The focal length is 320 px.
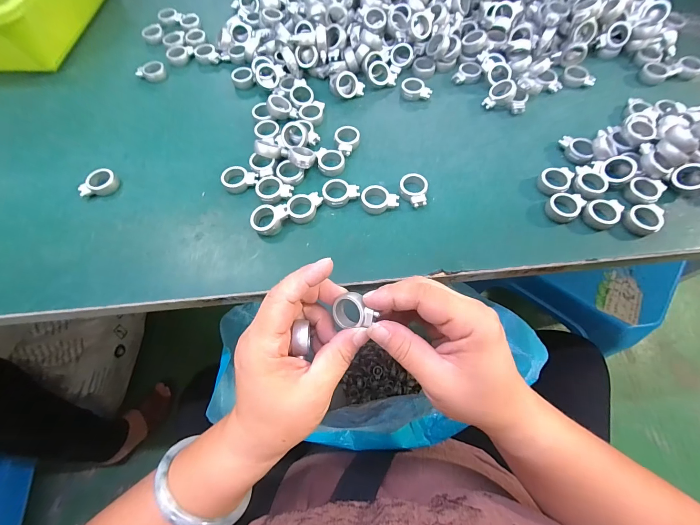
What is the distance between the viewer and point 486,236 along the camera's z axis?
0.28m

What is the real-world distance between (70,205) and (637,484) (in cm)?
50.8

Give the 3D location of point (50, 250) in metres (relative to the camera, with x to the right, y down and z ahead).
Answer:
(-0.268, -0.011, 0.282)

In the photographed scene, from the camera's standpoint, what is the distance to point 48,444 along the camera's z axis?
0.72m

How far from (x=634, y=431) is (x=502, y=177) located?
39.12 inches

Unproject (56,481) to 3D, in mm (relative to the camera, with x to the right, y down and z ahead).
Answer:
(-754, 564, 811)

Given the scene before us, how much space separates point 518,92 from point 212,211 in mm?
339

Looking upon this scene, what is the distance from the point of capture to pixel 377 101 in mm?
352

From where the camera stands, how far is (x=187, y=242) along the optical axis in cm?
28.0

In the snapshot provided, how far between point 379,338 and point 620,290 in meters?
0.51

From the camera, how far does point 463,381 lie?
18.5cm

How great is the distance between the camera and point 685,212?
277 mm

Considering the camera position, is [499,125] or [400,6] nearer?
[499,125]

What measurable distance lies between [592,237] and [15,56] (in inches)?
24.31

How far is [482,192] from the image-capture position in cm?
29.6

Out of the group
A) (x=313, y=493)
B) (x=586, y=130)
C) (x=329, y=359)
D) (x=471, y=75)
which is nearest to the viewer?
(x=329, y=359)

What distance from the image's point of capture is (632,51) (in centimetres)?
36.1

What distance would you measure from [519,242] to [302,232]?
18.8 centimetres

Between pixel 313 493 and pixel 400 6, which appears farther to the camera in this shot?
pixel 400 6

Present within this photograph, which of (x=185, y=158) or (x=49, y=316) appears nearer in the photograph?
(x=49, y=316)

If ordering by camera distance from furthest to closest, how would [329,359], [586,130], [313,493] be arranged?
[586,130]
[313,493]
[329,359]

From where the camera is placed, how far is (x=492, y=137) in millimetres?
326

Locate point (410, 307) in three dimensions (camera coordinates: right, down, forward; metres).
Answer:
(0.037, 0.028, 0.196)
